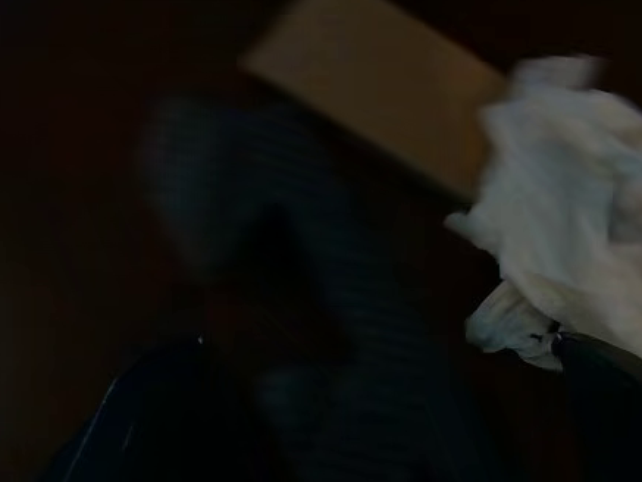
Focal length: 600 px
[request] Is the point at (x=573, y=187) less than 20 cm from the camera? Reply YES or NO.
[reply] YES.
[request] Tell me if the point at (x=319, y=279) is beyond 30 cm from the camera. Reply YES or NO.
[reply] NO.
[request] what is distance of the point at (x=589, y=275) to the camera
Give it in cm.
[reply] 12.9 cm.
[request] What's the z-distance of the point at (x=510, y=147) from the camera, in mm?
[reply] 141 mm.
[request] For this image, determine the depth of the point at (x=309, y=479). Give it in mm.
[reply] 104 mm.
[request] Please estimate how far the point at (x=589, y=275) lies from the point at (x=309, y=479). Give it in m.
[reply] 0.075 m.
